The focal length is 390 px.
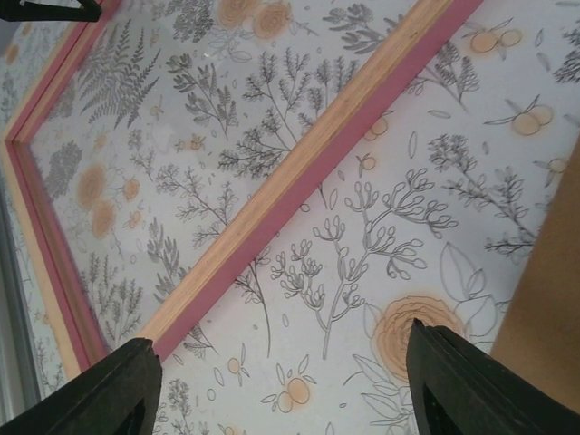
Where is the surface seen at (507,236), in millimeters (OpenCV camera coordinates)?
(90, 8, 164)

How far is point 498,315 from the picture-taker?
15.9 centimetres

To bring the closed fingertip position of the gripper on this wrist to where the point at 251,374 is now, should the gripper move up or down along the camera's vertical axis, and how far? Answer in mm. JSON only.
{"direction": "down", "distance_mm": 51}

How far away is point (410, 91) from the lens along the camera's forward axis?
201 mm

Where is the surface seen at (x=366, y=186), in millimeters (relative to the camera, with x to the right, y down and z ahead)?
(39, -16, 201)

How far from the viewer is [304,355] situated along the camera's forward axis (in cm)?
19.7

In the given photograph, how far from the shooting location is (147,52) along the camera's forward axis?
13.14 inches

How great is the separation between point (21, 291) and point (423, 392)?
1.280 ft

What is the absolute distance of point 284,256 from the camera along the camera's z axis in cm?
21.6

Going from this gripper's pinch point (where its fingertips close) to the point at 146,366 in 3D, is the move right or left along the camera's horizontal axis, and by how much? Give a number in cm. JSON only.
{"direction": "left", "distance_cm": 3.1}

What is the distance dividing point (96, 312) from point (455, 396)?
0.285 metres

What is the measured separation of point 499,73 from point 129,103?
0.280 meters

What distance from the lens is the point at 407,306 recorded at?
17.7 centimetres

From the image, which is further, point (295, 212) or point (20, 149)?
point (20, 149)

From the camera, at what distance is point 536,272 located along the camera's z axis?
15.4cm

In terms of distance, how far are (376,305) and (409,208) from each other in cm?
4.8

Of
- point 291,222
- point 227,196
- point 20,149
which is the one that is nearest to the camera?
point 291,222

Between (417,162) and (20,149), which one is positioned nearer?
(417,162)

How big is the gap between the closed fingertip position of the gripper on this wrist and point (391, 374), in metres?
0.098

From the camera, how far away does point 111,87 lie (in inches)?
13.81

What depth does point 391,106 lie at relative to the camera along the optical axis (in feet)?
0.670

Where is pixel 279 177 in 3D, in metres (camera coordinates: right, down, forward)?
(-0.006, -0.021, 0.206)

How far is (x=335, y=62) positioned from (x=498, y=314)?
15.8cm

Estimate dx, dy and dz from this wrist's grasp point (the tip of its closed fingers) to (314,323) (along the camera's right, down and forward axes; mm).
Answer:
(14, 19, 103)

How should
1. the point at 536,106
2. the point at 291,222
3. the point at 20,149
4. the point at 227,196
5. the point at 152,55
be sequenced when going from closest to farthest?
1. the point at 536,106
2. the point at 291,222
3. the point at 227,196
4. the point at 152,55
5. the point at 20,149

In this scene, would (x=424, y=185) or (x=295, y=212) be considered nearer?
(x=424, y=185)
